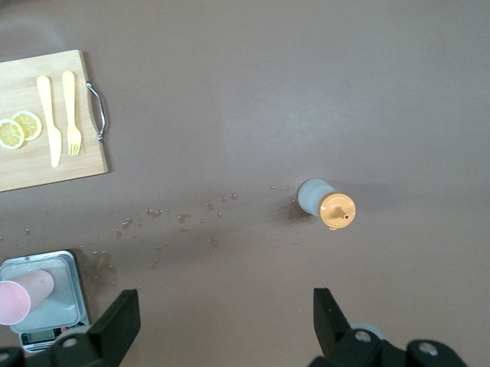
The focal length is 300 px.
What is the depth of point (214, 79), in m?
0.58
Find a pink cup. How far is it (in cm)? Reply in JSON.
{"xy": [19, 294], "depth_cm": 49.3}
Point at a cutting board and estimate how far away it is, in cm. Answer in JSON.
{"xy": [50, 156], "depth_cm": 57.6}
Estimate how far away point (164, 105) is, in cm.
58.3
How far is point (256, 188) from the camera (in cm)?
59.7
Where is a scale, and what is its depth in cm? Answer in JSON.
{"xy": [65, 306], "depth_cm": 59.1}
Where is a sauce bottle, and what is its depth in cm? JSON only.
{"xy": [327, 202], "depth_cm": 43.4}
